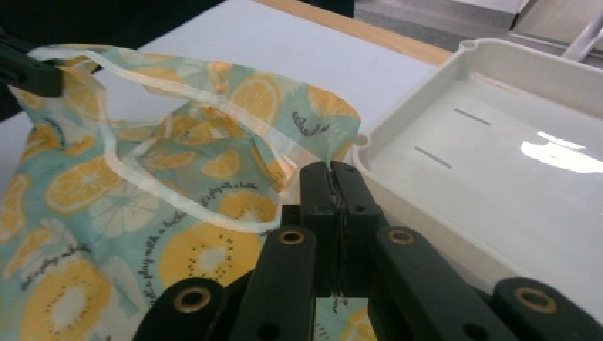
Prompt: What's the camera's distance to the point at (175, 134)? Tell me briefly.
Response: Roughly 242 millimetres.

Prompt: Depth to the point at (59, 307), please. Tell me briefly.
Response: Close to 166 millimetres.

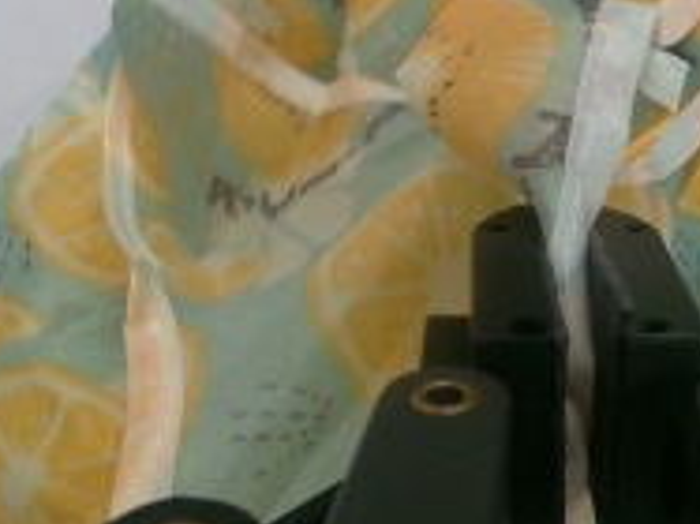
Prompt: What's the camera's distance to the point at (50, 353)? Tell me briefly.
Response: Roughly 176 millimetres.

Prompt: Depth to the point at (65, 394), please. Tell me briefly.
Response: Close to 170 millimetres.

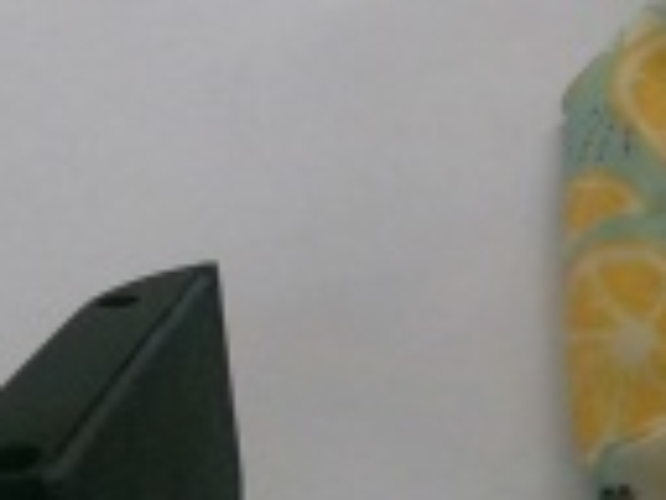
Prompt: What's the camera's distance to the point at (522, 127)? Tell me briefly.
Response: Roughly 256 millimetres.

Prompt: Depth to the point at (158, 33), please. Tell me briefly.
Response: Close to 285 millimetres.

